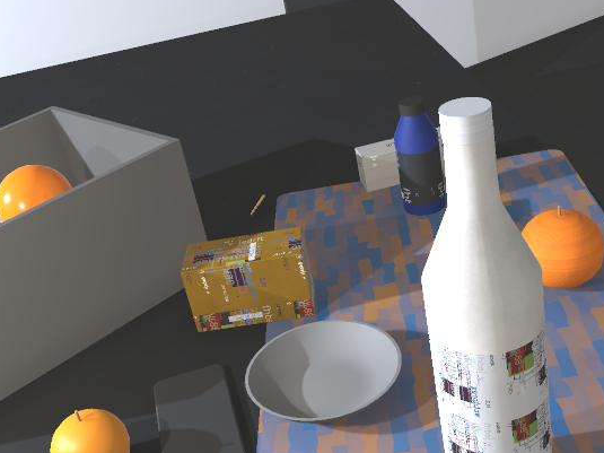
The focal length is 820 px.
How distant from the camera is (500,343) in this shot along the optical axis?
0.513 meters

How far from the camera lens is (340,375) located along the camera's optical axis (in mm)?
758

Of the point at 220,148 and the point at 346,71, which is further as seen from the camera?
the point at 346,71

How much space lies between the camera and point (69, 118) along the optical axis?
1.078 meters

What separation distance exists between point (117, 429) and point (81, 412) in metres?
0.035

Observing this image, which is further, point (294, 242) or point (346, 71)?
point (346, 71)

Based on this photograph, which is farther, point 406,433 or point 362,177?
point 362,177

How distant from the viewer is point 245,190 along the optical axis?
1173mm

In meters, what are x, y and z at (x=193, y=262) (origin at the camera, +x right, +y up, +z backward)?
(-0.112, -0.037, -0.850)

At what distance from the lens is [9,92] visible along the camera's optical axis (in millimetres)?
1898

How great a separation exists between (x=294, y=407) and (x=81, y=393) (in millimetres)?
230

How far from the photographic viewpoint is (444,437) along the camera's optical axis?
23.23 inches

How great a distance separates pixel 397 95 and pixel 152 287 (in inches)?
25.10

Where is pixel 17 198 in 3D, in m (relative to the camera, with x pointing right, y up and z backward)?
(-0.303, 0.030, -0.871)

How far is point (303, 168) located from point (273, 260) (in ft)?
1.286

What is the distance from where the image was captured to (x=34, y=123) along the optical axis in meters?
1.099

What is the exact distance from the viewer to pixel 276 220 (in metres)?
1.067
